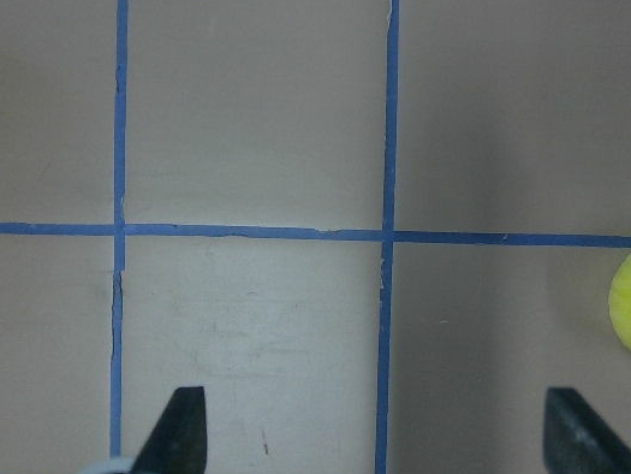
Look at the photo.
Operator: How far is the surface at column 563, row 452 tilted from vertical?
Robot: roughly 4 deg
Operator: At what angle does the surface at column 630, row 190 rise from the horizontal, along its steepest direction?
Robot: roughly 0 deg
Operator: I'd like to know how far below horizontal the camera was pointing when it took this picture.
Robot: roughly 80 deg
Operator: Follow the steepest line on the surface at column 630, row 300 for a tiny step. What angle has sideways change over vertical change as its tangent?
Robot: roughly 9 deg
